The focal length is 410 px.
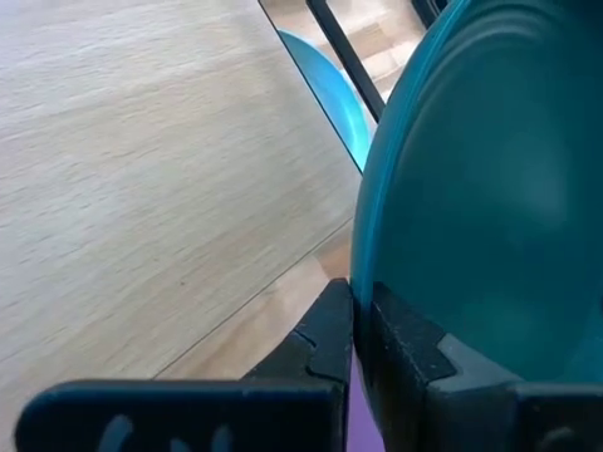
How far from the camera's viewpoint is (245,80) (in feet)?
0.609

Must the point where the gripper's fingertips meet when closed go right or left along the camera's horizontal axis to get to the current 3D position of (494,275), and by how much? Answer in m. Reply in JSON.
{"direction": "right", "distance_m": 0.054}

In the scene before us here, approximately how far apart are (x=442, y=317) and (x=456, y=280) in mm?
13

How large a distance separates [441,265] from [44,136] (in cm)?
13.6

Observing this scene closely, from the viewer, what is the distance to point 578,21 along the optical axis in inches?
5.40

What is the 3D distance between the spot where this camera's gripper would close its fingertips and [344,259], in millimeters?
277

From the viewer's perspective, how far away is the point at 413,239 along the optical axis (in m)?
0.123

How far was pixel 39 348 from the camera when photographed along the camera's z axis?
4.82 inches

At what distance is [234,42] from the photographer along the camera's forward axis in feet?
0.614

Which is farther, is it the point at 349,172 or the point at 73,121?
the point at 349,172

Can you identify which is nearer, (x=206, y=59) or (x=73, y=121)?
(x=73, y=121)

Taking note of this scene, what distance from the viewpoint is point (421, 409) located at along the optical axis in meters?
0.061

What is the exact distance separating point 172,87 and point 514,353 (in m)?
0.172

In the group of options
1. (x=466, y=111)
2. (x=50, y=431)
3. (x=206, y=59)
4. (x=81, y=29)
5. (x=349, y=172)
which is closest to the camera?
(x=50, y=431)

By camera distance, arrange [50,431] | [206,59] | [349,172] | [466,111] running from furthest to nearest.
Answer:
[349,172] → [206,59] → [466,111] → [50,431]

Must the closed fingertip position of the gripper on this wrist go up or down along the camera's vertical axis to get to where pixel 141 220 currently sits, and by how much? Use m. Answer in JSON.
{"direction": "up", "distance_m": 0.022}

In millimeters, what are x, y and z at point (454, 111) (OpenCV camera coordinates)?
(46, -35, 121)

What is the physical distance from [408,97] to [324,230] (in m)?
0.105

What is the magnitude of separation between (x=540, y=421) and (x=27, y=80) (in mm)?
165

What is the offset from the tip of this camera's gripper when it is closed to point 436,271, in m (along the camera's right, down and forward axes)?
(0.027, -0.005, 0.022)

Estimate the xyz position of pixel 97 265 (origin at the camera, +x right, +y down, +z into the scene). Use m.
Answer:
(-0.066, 0.013, 0.136)

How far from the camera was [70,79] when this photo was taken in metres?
0.145

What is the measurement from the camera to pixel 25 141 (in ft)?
0.437

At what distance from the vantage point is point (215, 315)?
15.4 centimetres

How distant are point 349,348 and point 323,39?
17.20 inches

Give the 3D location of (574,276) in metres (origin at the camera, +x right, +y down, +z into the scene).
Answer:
(0.120, 0.022, 0.170)
